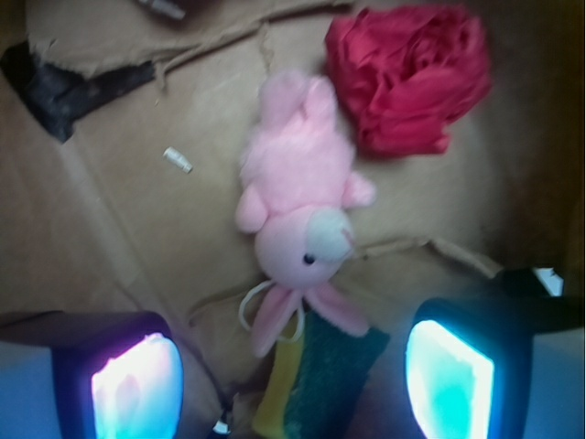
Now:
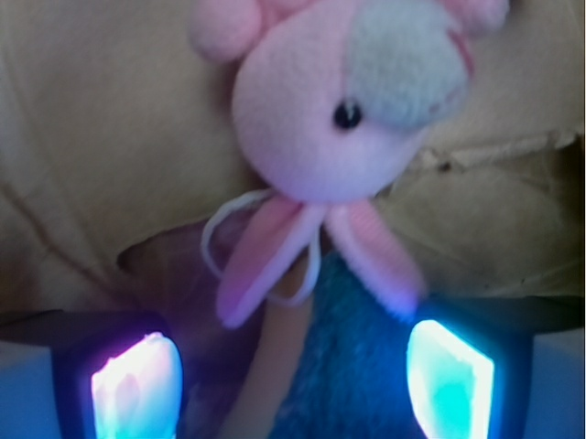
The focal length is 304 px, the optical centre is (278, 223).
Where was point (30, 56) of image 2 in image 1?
[130, 208]
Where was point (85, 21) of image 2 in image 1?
[163, 190]
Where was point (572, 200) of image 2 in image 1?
[451, 265]
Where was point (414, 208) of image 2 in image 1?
[355, 277]
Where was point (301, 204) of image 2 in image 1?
[291, 289]
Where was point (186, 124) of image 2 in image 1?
[223, 242]
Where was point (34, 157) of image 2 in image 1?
[133, 264]
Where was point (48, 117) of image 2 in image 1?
[143, 242]
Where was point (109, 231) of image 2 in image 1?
[179, 303]
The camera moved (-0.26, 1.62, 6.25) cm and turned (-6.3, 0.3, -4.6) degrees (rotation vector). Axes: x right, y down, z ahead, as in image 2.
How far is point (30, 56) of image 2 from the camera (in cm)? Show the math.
In image 1: (130, 208)
Lens distortion: too large to triangulate
Depth by eye ≈ 7.0 cm
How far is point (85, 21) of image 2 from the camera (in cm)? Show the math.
In image 1: (163, 190)
Lens distortion: too large to triangulate
Depth by eye ≈ 6.8 cm
